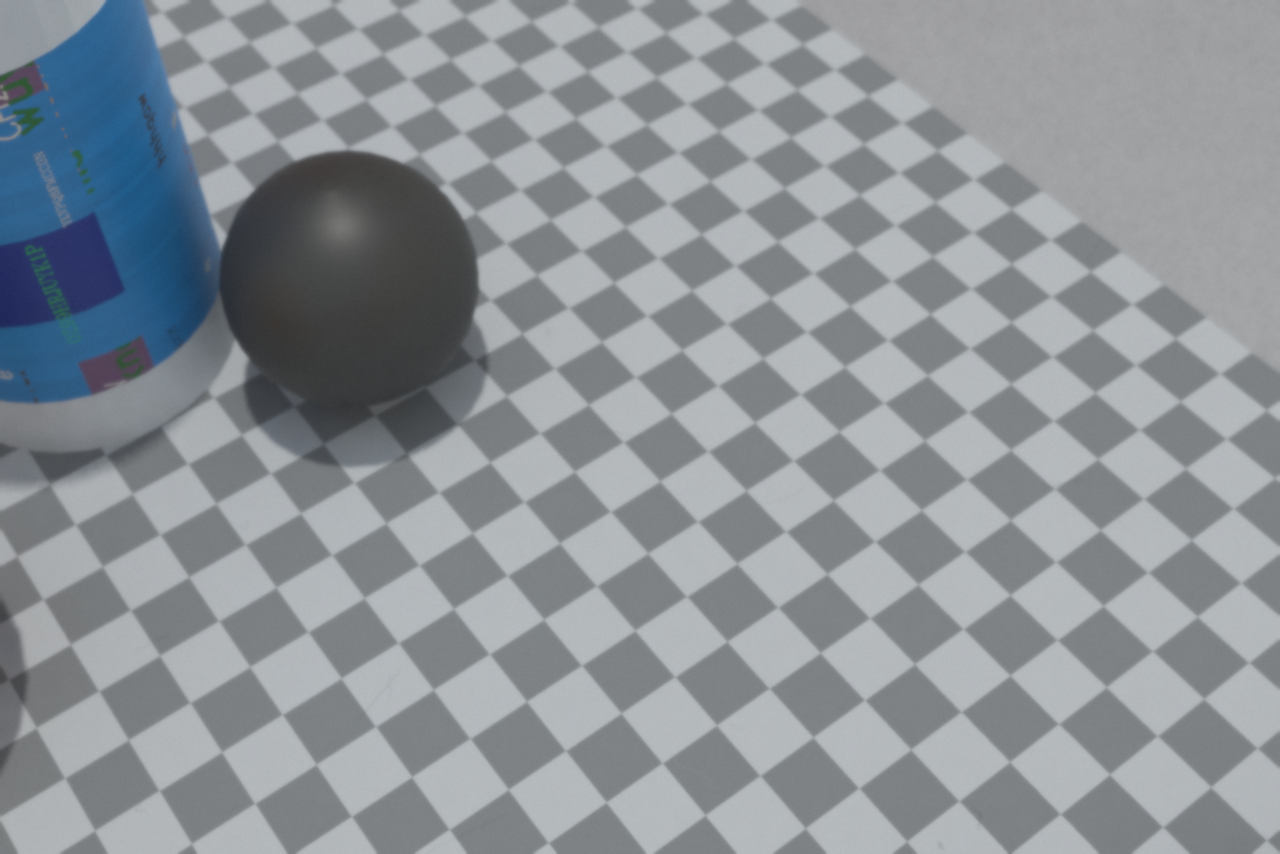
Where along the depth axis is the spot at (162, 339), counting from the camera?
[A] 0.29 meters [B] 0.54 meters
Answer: A
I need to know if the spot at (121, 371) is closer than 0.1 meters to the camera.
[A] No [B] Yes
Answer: A
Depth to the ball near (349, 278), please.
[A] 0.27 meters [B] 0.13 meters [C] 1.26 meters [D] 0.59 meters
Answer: A
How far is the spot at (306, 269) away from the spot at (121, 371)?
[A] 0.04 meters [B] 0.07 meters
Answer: A
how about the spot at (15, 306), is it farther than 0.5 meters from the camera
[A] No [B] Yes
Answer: A
